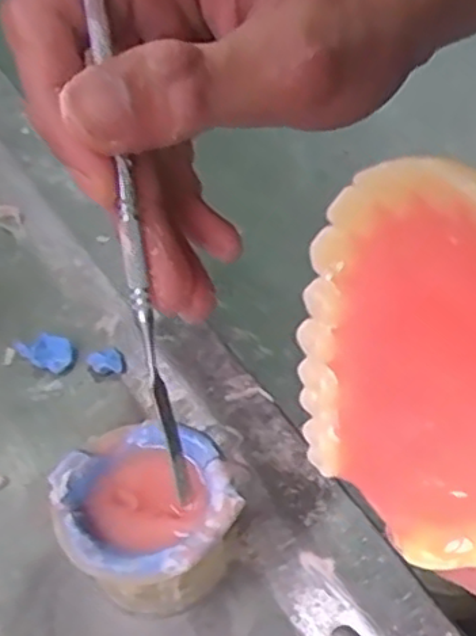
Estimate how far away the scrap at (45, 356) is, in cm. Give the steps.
Edges: (14, 344), (75, 363)
Real size ≈ 2.2 cm
Size in the image = √((75 - 14)² + (363 - 344)²) = 64 px
Focal length ≈ 780 px
Distance = focal length × real size / size in the image = 780 × 2.2 / 64 = 26.8 cm
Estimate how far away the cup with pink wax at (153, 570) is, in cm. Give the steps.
Edges: (50, 503), (243, 503)
Real size ≈ 5.3 cm
Size in the image = 243 - 50 = 193 px
Distance = focal length × real size / size in the image = 780 × 5.3 / 193 = 21.4 cm
